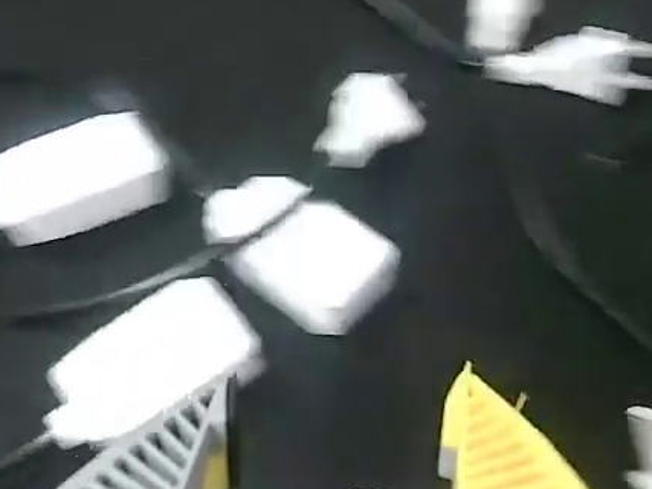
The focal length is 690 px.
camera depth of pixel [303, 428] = 20.3 centimetres
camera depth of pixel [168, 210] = 24.4 centimetres
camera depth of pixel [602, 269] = 23.8 centimetres
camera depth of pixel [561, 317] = 22.8 centimetres
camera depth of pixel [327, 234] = 21.9 centimetres
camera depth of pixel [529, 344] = 22.2 centimetres
